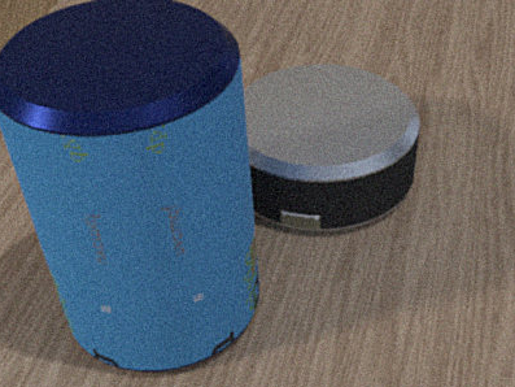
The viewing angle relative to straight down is 50 degrees.
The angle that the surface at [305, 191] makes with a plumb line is 0 degrees.
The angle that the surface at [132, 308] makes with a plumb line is 0 degrees.
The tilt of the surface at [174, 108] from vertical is 45 degrees.
